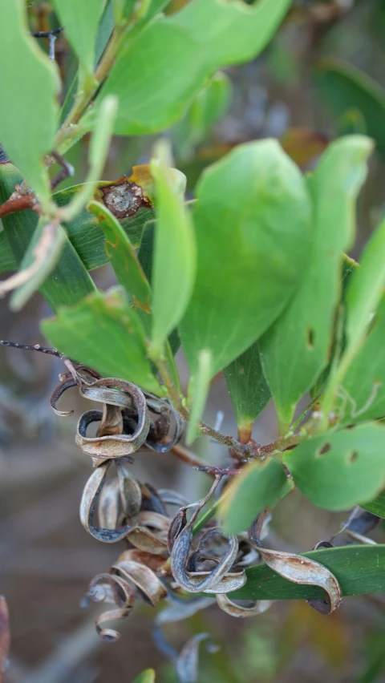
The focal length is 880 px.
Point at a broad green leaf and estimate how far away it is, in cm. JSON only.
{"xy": [318, 282], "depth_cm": 16.6}
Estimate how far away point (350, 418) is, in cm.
17.7
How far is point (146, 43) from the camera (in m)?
0.175
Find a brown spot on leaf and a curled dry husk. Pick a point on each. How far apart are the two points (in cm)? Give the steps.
Brown spot on leaf: at (124, 198), depth: about 20.5 cm
Curled dry husk: at (192, 559), depth: about 20.6 cm
Difference across the image: about 8.5 cm
Depth difference = 20.6 - 20.5 = 0.1 cm
Distance = sqrt(difference across the image^2 + depth difference^2) = sqrt(8.5^2 + 0.1^2) = 8.5 cm
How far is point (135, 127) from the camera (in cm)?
17.7
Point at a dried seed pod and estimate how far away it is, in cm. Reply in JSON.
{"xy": [91, 505], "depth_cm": 20.8}
